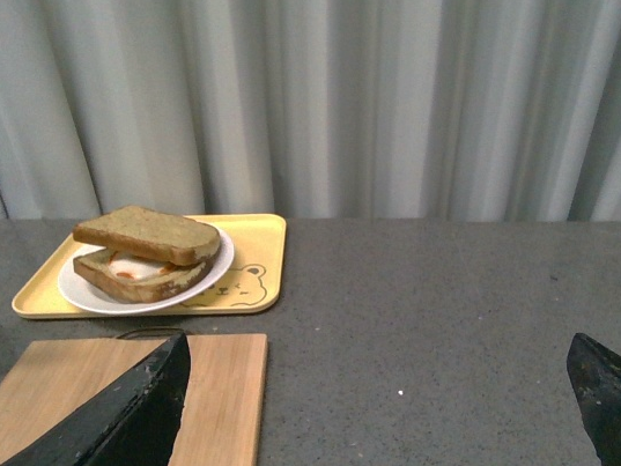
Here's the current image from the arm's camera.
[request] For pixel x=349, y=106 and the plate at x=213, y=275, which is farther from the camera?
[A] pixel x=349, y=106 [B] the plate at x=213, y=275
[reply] A
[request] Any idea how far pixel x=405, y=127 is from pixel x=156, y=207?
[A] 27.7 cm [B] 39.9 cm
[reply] B
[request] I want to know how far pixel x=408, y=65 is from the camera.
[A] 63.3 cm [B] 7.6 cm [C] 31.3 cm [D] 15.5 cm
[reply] A
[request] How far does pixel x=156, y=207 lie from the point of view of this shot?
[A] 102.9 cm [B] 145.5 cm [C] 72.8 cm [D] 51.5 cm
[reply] C
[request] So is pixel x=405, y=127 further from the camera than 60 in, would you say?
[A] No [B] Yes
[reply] A
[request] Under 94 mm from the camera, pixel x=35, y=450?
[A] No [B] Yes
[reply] B
